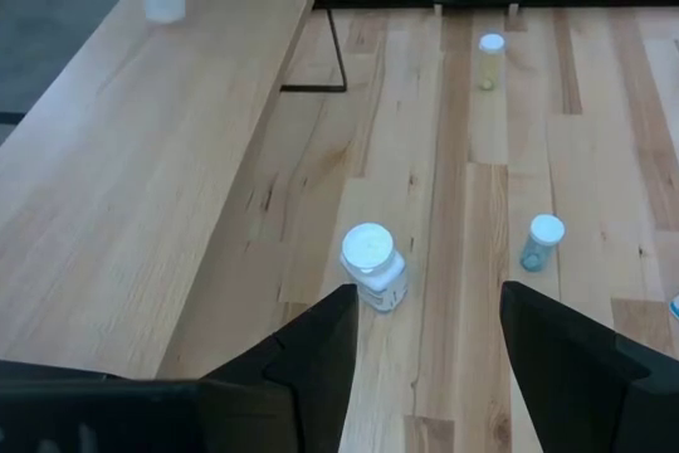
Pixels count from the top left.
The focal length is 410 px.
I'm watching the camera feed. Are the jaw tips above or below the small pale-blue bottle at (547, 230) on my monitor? In the photo, the jaw tips are below the small pale-blue bottle at (547, 230).
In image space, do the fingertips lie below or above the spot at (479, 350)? In the camera image, the fingertips are above the spot at (479, 350).
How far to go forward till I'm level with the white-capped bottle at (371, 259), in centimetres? That'd be 18.1 centimetres.
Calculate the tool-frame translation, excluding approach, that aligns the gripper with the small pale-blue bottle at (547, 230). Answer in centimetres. To center the small pale-blue bottle at (547, 230) on the tool axis, the gripper moves 11.5 centimetres to the right and 5.6 centimetres down.
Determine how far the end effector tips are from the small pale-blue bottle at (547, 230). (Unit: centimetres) The fingertips are 24.7 centimetres from the small pale-blue bottle at (547, 230).
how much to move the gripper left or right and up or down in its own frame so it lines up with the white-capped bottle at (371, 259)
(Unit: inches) To center the white-capped bottle at (371, 259) on the tool axis, the gripper moves 1.0 inches to the left and 2.7 inches down.
